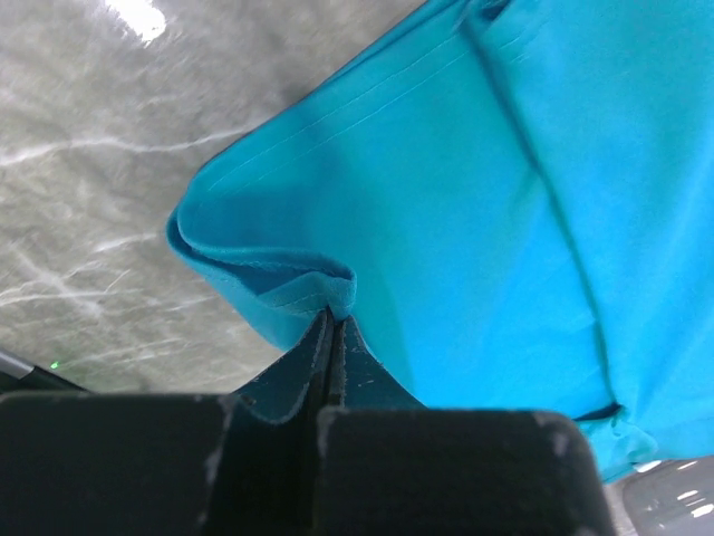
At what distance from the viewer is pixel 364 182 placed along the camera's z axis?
190mm

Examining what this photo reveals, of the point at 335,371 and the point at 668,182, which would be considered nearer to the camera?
the point at 335,371

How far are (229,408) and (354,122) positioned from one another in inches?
6.03

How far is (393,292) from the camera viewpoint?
0.24 m

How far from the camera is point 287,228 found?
7.77 inches

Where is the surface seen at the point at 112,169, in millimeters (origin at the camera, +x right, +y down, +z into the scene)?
(-93, -39, 165)

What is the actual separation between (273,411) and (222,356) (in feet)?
0.62

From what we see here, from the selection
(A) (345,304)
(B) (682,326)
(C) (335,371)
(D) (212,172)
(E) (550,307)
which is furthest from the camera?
(B) (682,326)

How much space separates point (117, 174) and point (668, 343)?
36.6 cm

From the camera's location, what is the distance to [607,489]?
1.792 ft

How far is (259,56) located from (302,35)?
0.02 m

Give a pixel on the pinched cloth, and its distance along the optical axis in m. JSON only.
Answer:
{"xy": [290, 279], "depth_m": 0.170}

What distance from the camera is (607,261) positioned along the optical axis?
24.3 cm

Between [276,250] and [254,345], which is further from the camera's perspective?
[254,345]

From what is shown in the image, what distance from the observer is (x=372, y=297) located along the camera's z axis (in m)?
0.23

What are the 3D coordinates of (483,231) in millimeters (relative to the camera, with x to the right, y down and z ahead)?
(64, -20, 219)

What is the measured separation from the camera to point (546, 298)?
0.27 m

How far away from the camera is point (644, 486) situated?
54.1 centimetres
